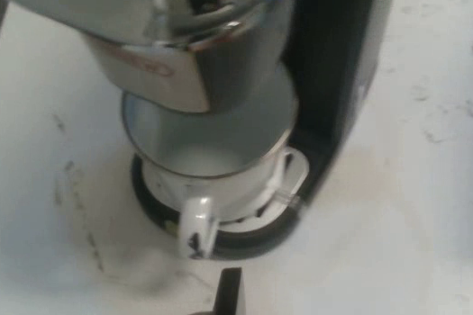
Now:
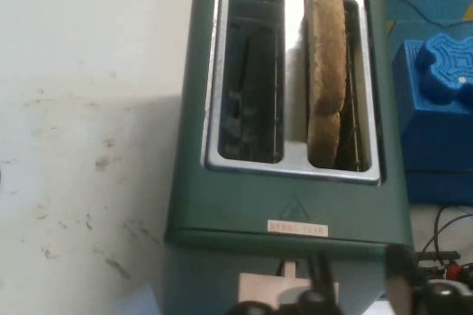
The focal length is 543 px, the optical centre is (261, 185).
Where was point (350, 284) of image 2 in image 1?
out of view
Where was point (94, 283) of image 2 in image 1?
out of view
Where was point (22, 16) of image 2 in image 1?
out of view
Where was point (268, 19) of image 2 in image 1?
out of view
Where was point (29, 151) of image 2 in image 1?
[402, 28]
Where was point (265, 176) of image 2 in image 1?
out of view
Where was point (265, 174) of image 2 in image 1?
out of view
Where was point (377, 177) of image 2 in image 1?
out of view
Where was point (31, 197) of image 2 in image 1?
[408, 76]
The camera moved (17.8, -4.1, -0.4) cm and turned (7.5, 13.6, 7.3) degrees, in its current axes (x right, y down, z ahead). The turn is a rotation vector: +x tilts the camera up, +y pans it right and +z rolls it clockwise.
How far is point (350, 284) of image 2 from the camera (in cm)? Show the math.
Same point in image 1: out of view, so can't triangulate
Estimated depth ≈ 29.8 cm
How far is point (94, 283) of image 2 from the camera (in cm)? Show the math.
Same point in image 1: out of view, so can't triangulate
Estimated depth ≈ 39.5 cm
